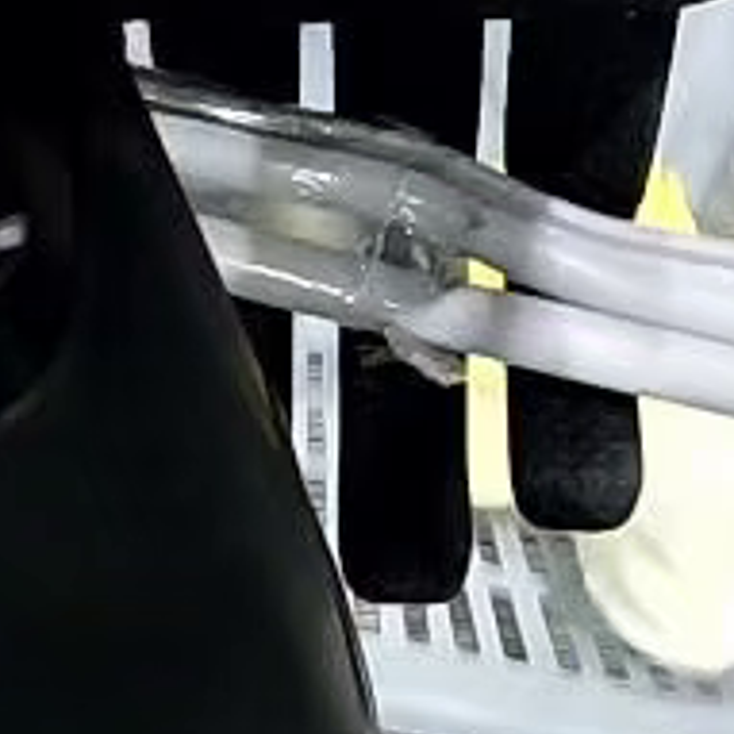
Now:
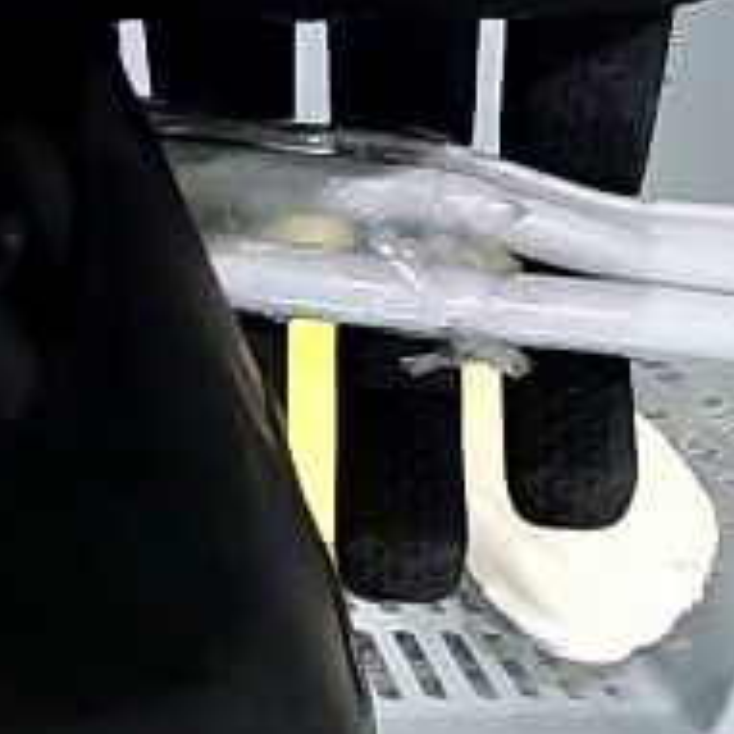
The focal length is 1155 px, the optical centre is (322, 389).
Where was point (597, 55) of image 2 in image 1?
on the gripper
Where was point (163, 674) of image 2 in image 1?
on the gripper
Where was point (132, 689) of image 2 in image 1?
on the gripper
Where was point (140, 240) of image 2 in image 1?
on the gripper
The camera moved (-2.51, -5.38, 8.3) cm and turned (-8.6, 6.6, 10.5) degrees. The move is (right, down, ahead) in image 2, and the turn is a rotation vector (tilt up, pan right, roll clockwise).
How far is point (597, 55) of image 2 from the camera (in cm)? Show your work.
Same point in image 1: it moves with the camera, so can't triangulate
Estimated depth ≈ 10.5 cm
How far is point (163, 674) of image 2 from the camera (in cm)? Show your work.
Same point in image 1: it moves with the camera, so can't triangulate
Estimated depth ≈ 6.6 cm
